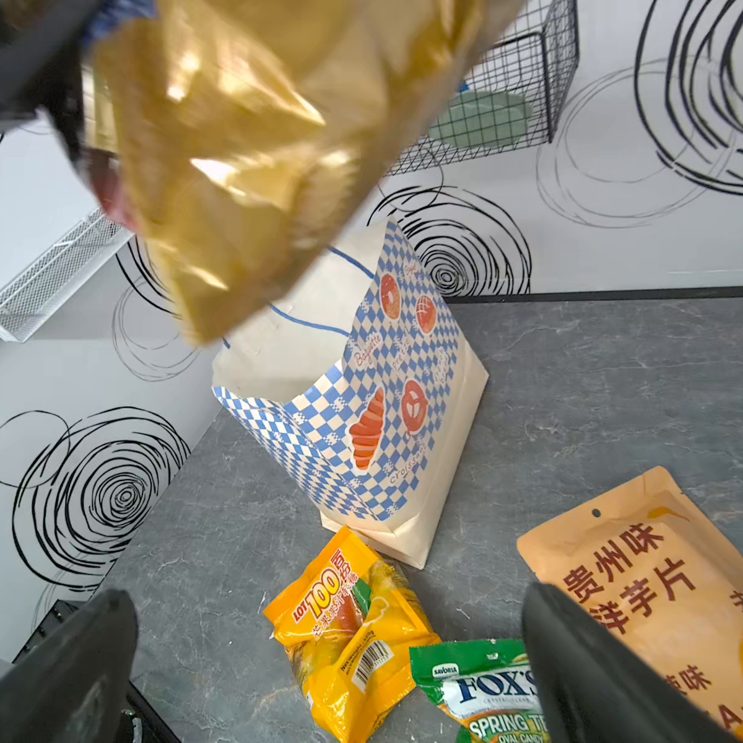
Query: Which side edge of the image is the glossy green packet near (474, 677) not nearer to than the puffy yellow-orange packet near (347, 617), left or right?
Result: left
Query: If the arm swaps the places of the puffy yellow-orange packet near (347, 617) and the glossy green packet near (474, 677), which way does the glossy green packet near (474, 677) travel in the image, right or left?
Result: left
